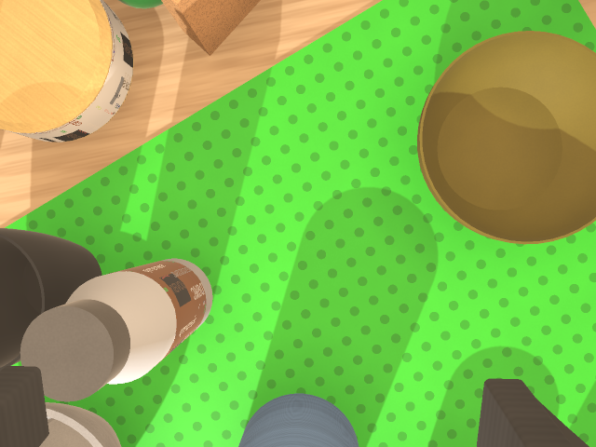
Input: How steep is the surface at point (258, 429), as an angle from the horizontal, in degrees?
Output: 90
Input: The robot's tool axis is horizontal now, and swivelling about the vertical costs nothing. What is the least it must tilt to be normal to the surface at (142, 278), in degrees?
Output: 2
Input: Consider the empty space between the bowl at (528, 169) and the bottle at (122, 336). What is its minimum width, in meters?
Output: 0.121
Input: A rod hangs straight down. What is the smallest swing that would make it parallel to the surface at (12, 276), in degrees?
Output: 13
